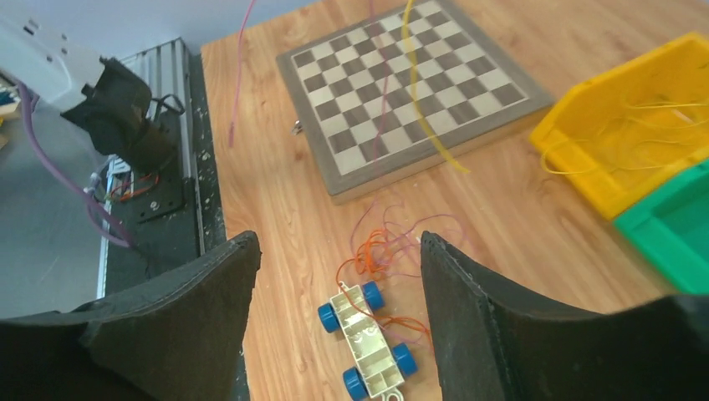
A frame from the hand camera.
Does the gripper overshoot the checkerboard near (473, 87) with its fingertips when it advances 10 cm in its pointing direction? Write 1 for yes and 0 for no.
0
In the wrist camera image, does the yellow bin near (621, 135) need to be moved right or left to be at the checkerboard near (473, 87)?
Left
Using the checkerboard near (473, 87) as the anchor, which vertical direction in the image is the toy car? Answer up or down.
Down
Would advancing the gripper 10 cm along its pointing direction carry the fingertips beyond the point level with the yellow bin near (621, 135)? Write 1 for yes and 0 for no.
0
Is the yellow bin near (621, 135) to the right of the toy car or to the left of it, in the image?
Right
